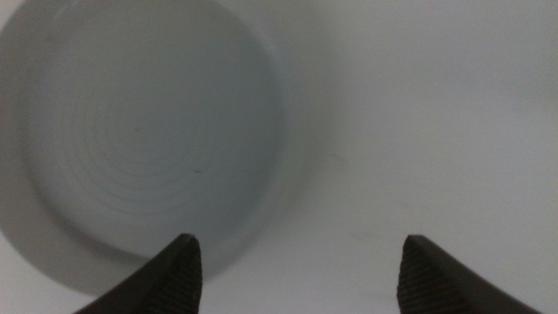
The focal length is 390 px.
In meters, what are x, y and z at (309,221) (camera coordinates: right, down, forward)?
(0.019, 0.033, 0.204)

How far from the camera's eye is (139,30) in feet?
0.74

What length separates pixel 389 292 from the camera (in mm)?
194

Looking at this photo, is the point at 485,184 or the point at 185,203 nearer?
the point at 485,184

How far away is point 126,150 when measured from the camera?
221 millimetres

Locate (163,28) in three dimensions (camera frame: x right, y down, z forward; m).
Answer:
(-0.062, -0.074, 0.225)

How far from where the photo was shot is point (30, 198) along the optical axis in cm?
22.9

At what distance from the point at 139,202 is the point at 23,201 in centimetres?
7.2

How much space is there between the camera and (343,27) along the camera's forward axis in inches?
8.21

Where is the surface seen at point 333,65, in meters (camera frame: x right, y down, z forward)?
(0.032, -0.049, 0.207)

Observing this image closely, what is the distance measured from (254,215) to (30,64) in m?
0.16

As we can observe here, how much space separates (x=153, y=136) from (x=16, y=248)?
0.340 feet

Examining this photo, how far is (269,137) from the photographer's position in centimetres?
20.9

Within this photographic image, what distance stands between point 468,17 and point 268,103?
110 millimetres

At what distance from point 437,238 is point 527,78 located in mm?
90

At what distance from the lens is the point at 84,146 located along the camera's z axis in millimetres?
226

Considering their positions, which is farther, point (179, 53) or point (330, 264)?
point (179, 53)

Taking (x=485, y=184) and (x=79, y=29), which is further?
(x=79, y=29)

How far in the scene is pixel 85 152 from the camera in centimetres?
22.5

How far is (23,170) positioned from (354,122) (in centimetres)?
19.2

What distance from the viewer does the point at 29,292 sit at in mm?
223
